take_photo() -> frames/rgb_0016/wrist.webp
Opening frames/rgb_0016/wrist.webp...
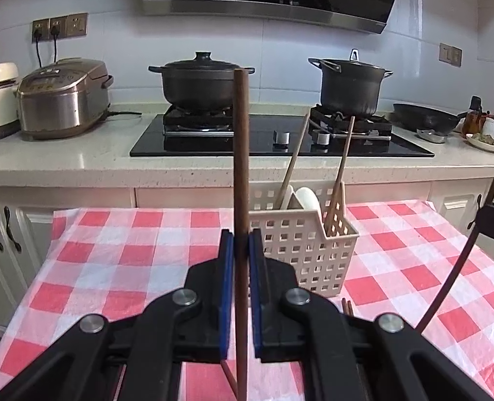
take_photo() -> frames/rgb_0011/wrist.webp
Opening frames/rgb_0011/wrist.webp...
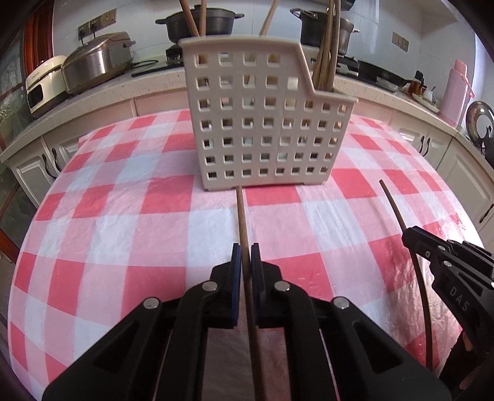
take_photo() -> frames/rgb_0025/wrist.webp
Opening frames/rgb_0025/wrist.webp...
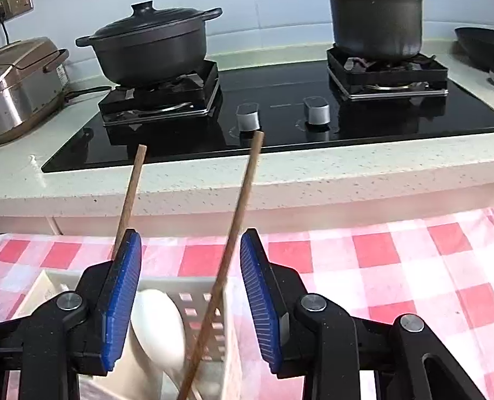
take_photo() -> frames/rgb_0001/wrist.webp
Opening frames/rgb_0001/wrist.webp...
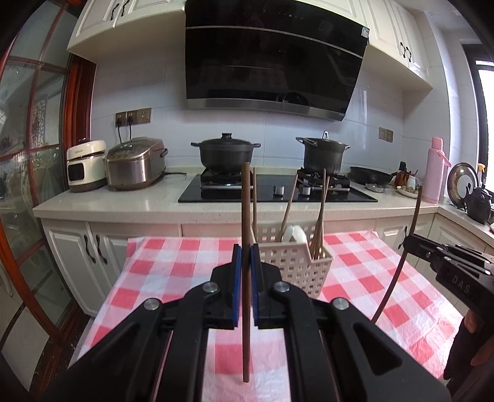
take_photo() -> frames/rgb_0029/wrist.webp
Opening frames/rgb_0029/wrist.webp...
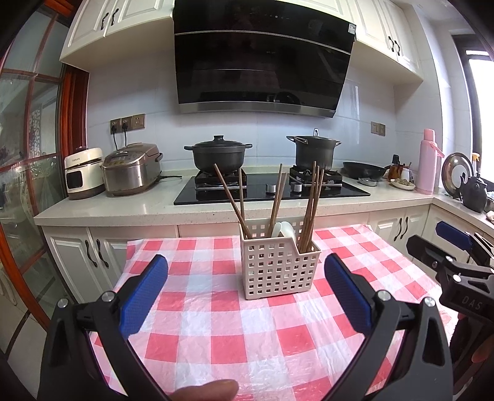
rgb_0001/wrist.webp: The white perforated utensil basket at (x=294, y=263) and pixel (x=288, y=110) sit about 90 centimeters from each other.
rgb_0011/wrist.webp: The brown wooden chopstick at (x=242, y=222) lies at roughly 16 centimeters from the camera.
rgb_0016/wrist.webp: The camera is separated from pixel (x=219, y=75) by 71 centimeters.
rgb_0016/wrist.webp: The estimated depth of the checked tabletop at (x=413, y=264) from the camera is 46 centimeters.
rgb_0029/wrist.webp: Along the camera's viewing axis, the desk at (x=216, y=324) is 29 centimeters out.
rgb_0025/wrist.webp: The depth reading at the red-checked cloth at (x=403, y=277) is 36 centimeters.
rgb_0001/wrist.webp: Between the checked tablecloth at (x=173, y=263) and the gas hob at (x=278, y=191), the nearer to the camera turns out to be the checked tablecloth.
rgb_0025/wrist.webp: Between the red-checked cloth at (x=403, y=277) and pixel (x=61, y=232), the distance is 52 centimeters.
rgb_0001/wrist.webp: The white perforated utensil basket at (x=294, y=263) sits 30 centimeters from the camera.
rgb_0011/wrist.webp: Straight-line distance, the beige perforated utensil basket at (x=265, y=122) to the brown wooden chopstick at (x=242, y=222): 9 centimeters.
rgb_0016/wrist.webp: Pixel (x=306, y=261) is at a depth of 36 centimeters.
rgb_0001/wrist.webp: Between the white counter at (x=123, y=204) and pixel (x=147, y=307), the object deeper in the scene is the white counter at (x=123, y=204).
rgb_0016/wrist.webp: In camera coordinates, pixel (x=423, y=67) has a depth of 114 centimeters.
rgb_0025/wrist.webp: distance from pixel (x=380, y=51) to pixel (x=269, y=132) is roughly 26 centimeters
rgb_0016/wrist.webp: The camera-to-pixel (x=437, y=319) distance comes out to 34 centimeters.
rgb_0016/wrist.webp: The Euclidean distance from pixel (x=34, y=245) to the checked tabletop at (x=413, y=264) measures 84 centimeters.
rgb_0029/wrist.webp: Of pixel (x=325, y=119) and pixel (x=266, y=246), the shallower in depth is pixel (x=266, y=246).
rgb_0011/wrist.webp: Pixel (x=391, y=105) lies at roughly 38 centimeters from the camera.
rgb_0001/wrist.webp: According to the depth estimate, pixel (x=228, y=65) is 73 centimeters from the camera.
